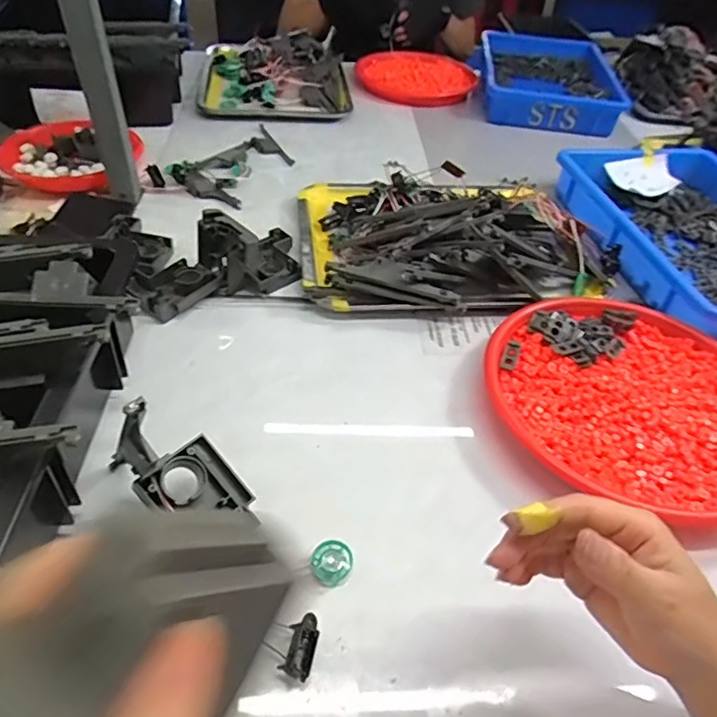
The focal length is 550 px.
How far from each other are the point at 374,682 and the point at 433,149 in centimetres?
86.6

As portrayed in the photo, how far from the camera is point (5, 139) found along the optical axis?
75.8 centimetres

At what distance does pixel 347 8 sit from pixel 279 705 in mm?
1482

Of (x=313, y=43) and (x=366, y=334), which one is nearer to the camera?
(x=366, y=334)

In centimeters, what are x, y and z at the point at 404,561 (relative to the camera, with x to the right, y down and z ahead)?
(3.4, 14.8, 40.3)

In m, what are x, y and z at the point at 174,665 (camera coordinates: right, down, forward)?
(-0.047, 0.079, 0.142)

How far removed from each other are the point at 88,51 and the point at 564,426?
0.607m

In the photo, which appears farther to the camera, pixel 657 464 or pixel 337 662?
pixel 657 464

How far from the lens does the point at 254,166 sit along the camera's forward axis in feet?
2.608

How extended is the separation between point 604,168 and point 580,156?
0.206ft

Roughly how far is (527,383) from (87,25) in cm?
56.8

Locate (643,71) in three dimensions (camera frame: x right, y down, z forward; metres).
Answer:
(0.586, -0.590, 1.133)

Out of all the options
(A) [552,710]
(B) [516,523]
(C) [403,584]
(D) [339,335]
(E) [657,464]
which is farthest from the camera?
(D) [339,335]

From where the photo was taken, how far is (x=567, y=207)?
798mm

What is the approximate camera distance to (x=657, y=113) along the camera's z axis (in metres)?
1.090

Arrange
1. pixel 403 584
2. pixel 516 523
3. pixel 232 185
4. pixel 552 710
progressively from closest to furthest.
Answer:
pixel 516 523, pixel 552 710, pixel 403 584, pixel 232 185

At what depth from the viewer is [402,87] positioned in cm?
102.6

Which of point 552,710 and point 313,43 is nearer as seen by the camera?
point 552,710

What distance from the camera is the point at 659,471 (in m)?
0.454

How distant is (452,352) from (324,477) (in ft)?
0.633

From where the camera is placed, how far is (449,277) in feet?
1.925

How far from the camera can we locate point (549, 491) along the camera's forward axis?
1.375 ft

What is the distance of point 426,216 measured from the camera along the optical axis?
62.4cm
